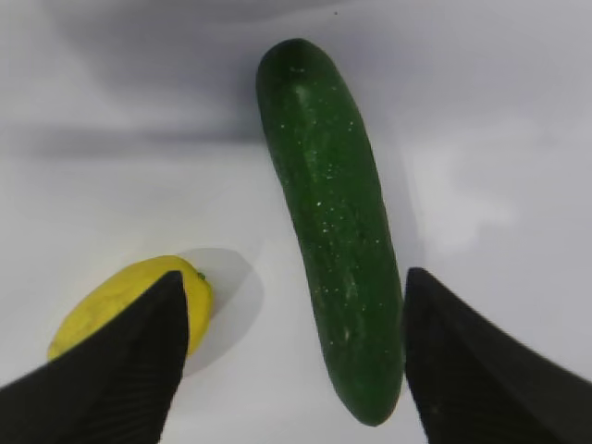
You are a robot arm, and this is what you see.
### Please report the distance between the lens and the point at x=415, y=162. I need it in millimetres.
239 mm

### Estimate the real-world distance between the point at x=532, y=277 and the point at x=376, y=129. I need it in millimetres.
122 mm

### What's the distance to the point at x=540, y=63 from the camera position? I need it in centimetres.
25.5 cm

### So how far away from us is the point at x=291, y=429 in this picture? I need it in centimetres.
22.3 cm

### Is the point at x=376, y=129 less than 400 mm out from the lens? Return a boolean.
true

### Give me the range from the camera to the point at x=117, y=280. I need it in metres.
0.172 m

